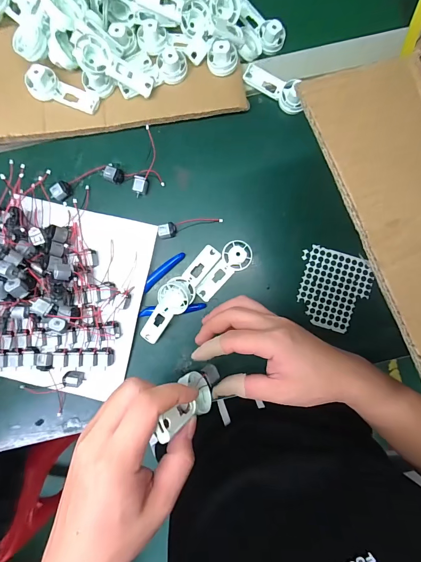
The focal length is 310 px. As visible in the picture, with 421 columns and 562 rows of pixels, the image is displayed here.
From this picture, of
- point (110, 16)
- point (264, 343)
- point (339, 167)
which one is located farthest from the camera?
point (110, 16)

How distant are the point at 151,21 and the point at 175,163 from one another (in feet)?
0.572

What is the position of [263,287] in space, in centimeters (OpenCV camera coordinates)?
(7.3, 0.8, 42.2)

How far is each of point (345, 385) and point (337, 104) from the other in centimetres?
25.1

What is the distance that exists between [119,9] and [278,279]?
0.413 m

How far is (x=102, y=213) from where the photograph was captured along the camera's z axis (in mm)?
417

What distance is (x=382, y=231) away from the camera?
21.4 cm

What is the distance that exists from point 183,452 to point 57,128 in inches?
16.45

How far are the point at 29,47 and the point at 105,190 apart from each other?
186mm

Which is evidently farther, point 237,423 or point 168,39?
point 237,423

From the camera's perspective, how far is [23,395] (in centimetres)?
41.2

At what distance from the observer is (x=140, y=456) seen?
0.710ft

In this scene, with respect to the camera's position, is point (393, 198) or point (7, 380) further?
point (7, 380)

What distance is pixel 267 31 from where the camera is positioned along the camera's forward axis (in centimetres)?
42.1

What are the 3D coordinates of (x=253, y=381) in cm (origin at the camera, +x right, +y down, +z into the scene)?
(4.4, 10.2, 31.0)

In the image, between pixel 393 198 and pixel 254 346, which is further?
pixel 254 346

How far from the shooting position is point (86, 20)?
373mm

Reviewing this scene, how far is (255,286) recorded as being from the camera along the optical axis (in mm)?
422

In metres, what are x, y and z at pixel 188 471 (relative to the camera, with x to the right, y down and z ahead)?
(-0.017, 0.150, 0.242)

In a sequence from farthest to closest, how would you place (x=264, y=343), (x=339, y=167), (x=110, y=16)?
1. (x=110, y=16)
2. (x=264, y=343)
3. (x=339, y=167)

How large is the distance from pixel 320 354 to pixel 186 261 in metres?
0.213

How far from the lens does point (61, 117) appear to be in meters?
0.405

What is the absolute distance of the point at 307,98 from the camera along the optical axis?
214 mm
